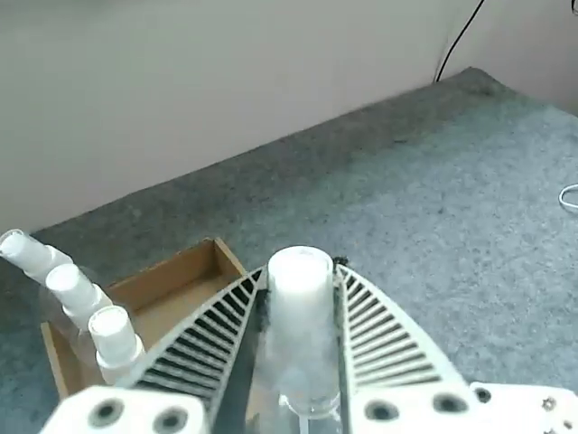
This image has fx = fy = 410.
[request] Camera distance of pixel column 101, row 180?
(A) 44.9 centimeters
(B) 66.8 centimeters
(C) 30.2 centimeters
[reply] (A)
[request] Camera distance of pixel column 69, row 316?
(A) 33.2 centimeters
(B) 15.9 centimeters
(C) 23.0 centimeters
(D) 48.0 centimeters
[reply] (C)
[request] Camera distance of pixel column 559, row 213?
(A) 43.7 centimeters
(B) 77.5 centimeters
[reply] (A)
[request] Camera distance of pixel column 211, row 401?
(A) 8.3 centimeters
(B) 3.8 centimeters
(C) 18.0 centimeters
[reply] (A)
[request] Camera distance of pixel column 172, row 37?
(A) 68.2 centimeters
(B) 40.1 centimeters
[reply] (B)
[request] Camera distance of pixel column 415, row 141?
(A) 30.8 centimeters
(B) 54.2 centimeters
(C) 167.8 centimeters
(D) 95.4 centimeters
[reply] (B)
